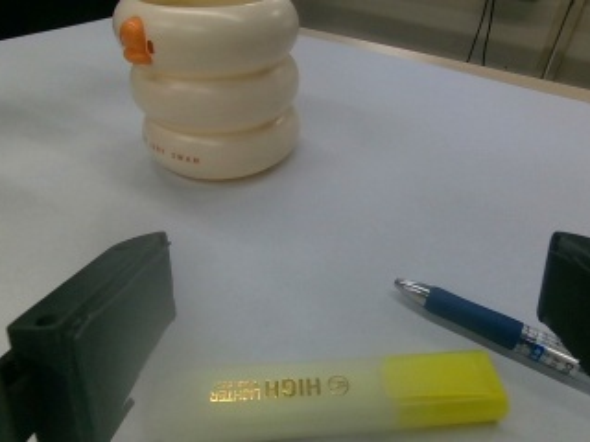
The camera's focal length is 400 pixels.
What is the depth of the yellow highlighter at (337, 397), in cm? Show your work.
Actual span: about 12.2 cm
Endpoints: (150, 411), (499, 385)
Apparent span = sqrt((499 - 150)^2 + (411 - 385)^2) = 350 px
Depth = focal length * actual span / apparent span = 400 * 12.2 / 350 = 13.9 cm
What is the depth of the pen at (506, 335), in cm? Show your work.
Actual span: about 1.2 cm
Endpoints: (501, 345), (515, 319)
Apparent span = sqrt((515 - 501)^2 + (345 - 319)^2) = 30 px
Depth = focal length * actual span / apparent span = 400 * 1.2 / 30 = 16.0 cm
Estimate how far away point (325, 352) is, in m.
0.161
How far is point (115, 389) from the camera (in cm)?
6.8
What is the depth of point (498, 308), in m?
0.179
